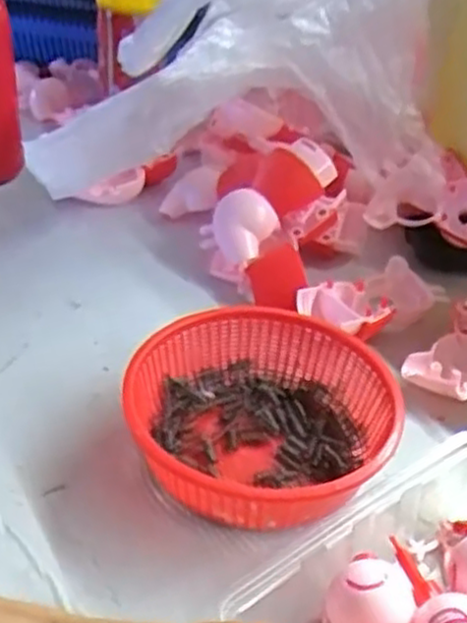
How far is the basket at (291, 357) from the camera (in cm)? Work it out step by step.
Endpoints: (123, 413), (404, 413)
Physical size ≈ 14.5 cm
Size in pixels = 404 − 123 = 281 px
Focal length ≈ 740 px
Depth = focal length × physical size / size in pixels = 740 × 14.5 / 281 = 38.2 cm
